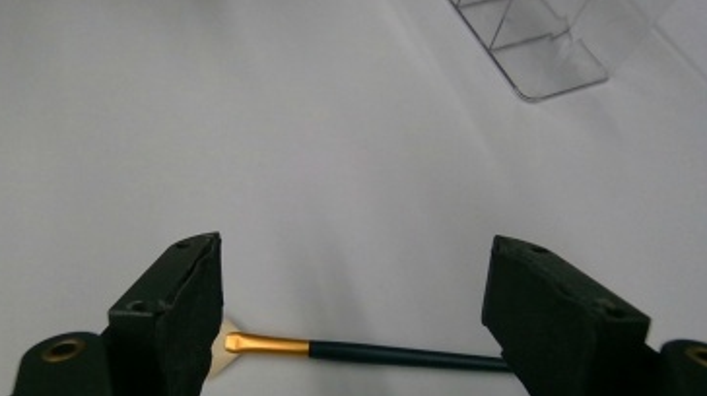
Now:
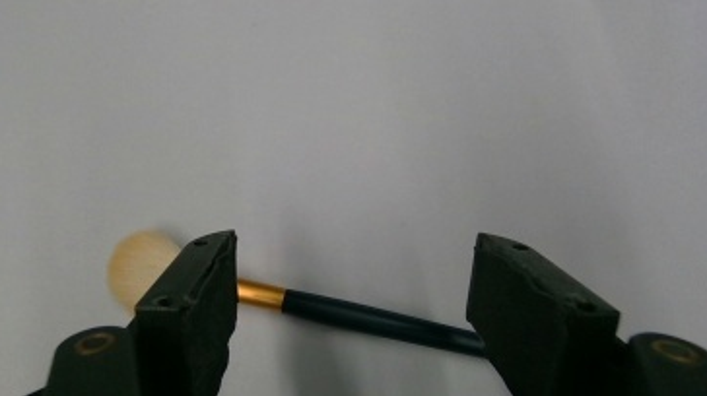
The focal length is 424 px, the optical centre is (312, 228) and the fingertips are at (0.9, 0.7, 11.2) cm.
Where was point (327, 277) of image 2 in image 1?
[350, 326]
